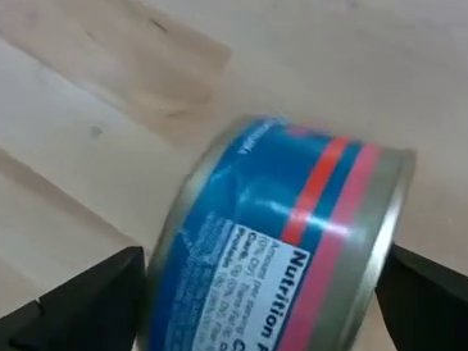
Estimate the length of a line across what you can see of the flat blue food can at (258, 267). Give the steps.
Actual size ≈ 4.3 cm
Opposite edges: (160, 233), (367, 305)
Size in the image = √((367 - 160)² + (305 - 233)²) = 219 px
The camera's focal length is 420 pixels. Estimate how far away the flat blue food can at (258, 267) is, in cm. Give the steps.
Depth = focal length · actual size / size in the image = 420 · 4.3 / 219 = 8.2 cm
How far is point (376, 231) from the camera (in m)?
0.075
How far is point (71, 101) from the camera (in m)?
0.180
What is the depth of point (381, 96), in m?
0.146
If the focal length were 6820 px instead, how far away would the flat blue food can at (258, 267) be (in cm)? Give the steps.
Depth = focal length · actual size / size in the image = 6820 · 4.3 / 219 = 133.9 cm
